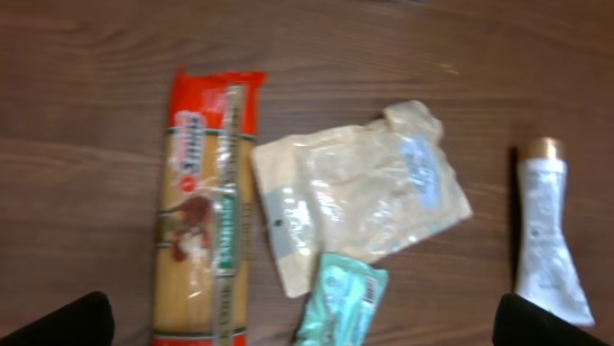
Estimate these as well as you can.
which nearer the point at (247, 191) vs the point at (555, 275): the point at (247, 191)
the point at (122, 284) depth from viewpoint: 33.1 centimeters
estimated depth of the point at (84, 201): 33.2 centimeters
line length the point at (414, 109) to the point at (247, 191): 20.6 centimeters
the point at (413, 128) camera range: 39.2 centimeters
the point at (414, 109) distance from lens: 40.8 centimeters
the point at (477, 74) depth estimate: 46.5 centimeters
